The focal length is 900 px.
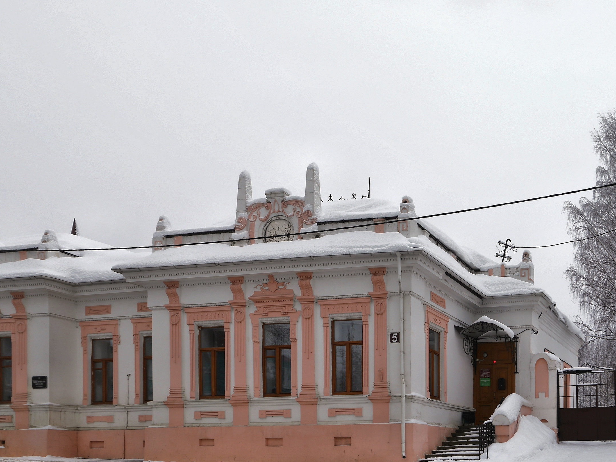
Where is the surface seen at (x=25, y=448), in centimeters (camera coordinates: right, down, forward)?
(-708, 545, 2251)

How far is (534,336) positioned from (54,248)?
13.0 m

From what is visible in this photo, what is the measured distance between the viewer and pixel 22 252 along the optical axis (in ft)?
78.3

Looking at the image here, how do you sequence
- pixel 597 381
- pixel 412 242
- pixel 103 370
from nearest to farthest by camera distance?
1. pixel 412 242
2. pixel 103 370
3. pixel 597 381

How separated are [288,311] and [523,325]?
22.5ft

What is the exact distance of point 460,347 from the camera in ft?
76.6

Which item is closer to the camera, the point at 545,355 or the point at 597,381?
the point at 545,355

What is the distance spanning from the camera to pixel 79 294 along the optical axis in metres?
24.1

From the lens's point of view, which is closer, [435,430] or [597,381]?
[435,430]

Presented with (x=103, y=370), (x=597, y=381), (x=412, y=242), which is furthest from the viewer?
(x=597, y=381)

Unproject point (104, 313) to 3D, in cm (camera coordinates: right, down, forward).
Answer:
(-543, 222, 2404)

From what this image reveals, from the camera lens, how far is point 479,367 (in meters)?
24.3

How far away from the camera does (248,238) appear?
70.4 ft

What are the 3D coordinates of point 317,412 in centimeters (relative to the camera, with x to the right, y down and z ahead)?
(20, 407, 2030)

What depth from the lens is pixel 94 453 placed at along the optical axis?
23.3 m

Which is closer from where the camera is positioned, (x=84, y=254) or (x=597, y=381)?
(x=84, y=254)

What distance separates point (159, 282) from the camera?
2195cm

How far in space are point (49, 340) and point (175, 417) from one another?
422 centimetres

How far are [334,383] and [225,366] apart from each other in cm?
272

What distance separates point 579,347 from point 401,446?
48.0 ft

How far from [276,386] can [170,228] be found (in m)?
4.93

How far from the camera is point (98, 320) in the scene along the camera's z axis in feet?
78.9

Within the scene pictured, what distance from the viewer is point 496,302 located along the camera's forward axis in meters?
24.4
